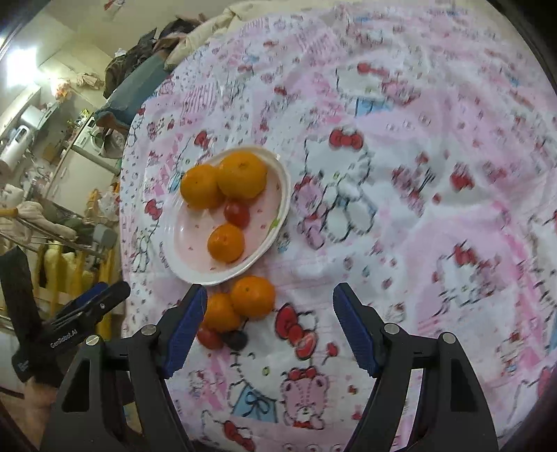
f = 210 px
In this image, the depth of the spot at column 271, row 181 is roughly 0.260 m.
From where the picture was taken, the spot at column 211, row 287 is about 0.252 m away.
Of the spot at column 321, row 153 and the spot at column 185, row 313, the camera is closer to the spot at column 185, row 313.
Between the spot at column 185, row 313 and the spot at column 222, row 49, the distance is 0.710 m.
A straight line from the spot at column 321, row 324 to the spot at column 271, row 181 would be 0.173 m long.
